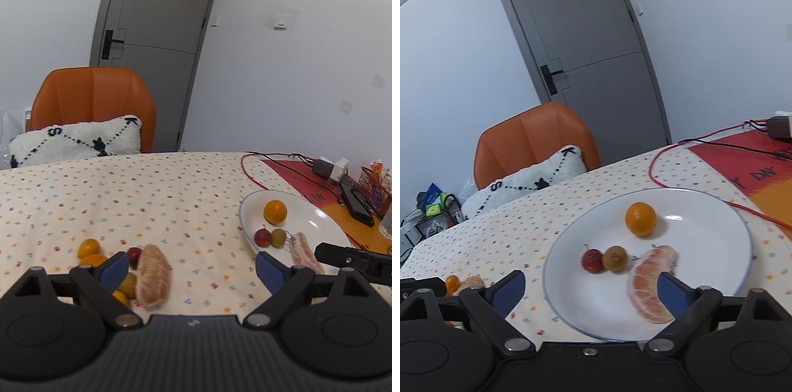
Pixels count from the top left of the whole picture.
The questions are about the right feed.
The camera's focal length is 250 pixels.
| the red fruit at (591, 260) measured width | 2 centimetres |
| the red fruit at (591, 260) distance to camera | 26 centimetres |
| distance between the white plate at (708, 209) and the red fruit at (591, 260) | 14 centimetres |
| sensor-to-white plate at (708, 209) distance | 25 centimetres |
